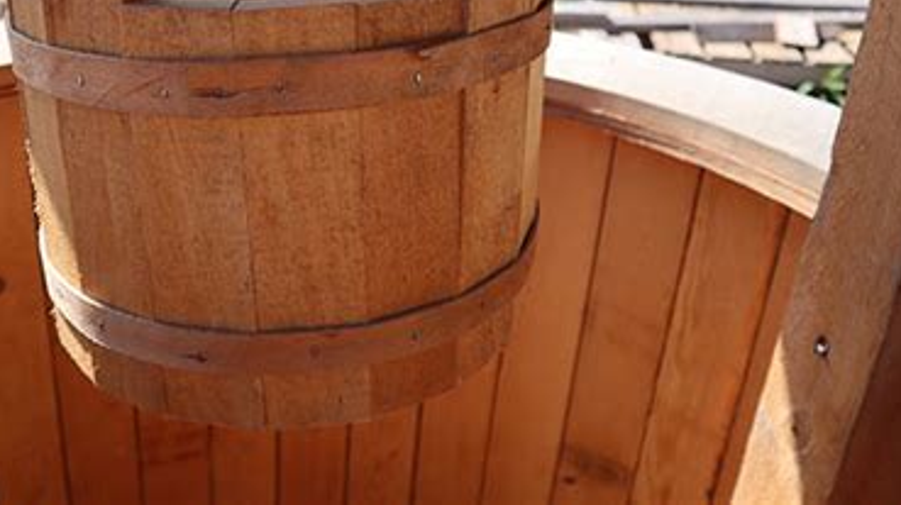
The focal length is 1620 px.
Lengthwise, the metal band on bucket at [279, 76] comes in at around 259 millimeters.
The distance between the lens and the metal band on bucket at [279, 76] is 807 millimeters.
